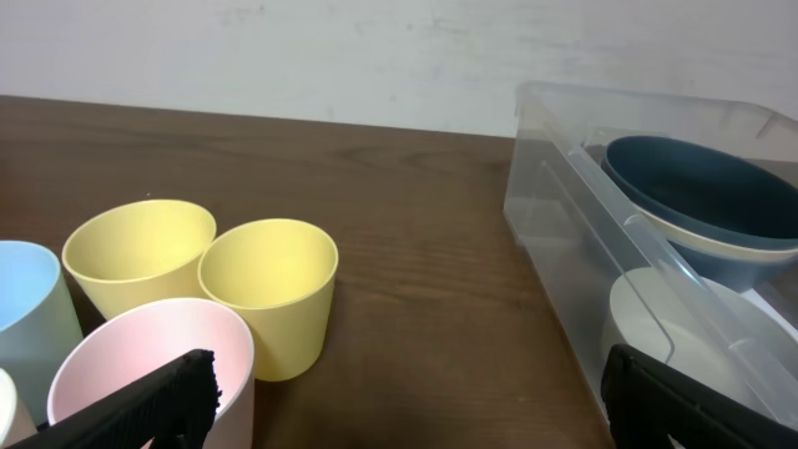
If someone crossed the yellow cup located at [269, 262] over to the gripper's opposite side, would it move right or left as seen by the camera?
Right
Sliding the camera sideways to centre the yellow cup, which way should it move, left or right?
Left
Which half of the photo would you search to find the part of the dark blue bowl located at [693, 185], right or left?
Right
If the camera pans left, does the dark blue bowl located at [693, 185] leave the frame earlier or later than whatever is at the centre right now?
Earlier
